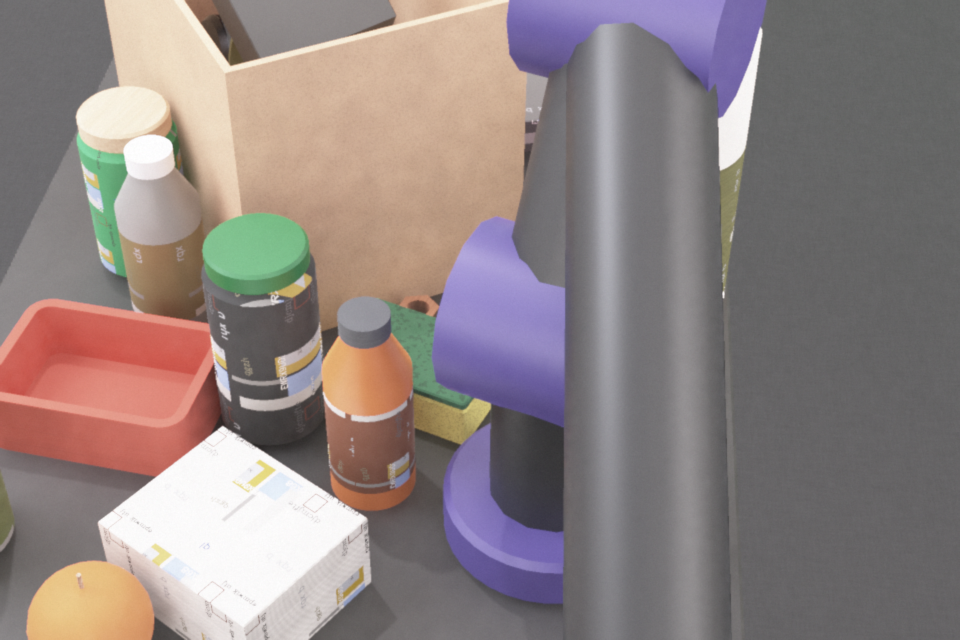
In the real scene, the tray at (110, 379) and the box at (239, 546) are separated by 22cm, point to point.
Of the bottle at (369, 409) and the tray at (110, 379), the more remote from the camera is the tray.
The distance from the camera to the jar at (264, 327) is 91cm.
